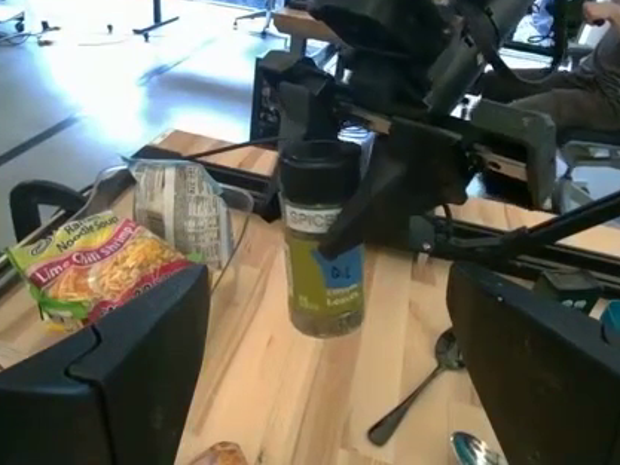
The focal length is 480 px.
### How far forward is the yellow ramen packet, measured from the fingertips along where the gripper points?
27.8 cm

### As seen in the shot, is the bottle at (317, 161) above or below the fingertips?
above

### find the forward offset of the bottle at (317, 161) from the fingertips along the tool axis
13.4 cm

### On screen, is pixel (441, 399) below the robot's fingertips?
yes

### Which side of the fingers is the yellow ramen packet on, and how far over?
left 17.6 cm

